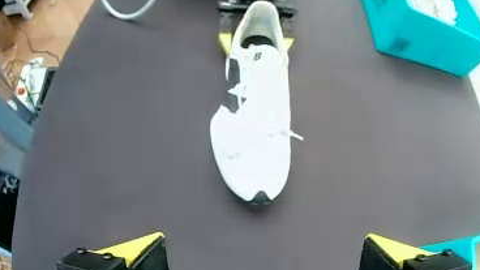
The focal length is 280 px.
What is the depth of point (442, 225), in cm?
41.5
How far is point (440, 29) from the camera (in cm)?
45.3
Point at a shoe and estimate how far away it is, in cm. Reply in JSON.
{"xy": [251, 132], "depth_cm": 34.5}
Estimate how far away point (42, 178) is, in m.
0.32
